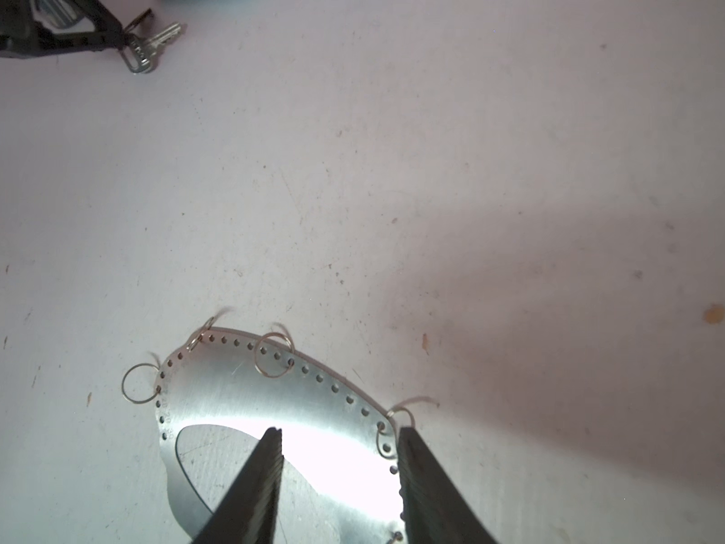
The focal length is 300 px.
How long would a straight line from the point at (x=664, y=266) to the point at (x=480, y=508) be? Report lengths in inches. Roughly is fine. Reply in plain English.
The 3D distance between the point at (x=664, y=266) and the point at (x=480, y=508) comes to 5 in.

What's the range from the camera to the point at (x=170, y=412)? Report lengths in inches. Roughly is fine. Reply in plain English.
The point at (x=170, y=412) has a depth from the camera of 8 in.

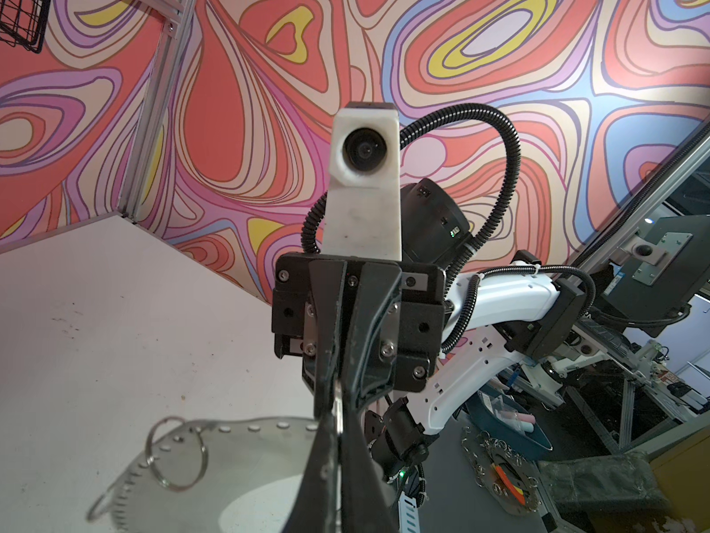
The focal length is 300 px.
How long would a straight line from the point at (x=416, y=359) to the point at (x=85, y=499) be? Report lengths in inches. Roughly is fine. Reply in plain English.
The 3D distance between the point at (x=416, y=359) and the point at (x=85, y=499) comes to 16 in.

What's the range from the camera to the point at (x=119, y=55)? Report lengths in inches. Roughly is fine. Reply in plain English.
The point at (x=119, y=55) has a depth from the camera of 21 in.

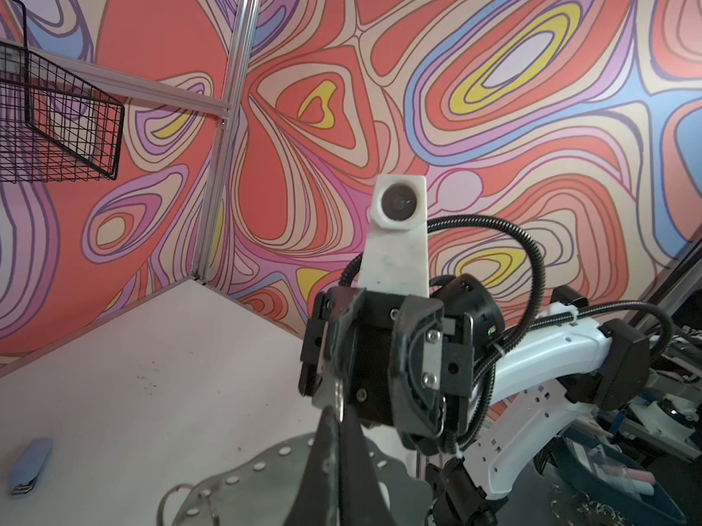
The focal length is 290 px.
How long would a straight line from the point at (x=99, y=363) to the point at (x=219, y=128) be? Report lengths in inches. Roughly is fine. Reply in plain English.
The 3D distance between the point at (x=99, y=363) and the point at (x=219, y=128) comes to 22 in.

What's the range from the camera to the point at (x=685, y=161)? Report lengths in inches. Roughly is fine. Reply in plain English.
The point at (x=685, y=161) has a depth from the camera of 22 in.

